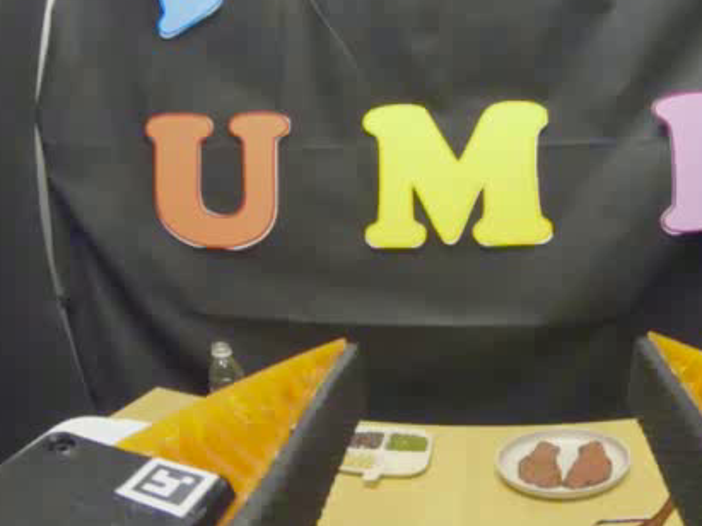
quick q: the divided dish at pixel (388,450) under 16 inches from the cam?
No.
I need to know: is point (222,359) over 10 inches from the camera?
Yes.
Estimate depth: point (137,327). Answer in inches.
46.5 inches.
Depth estimate for point (330,209), please. Answer in inches.
42.4 inches.
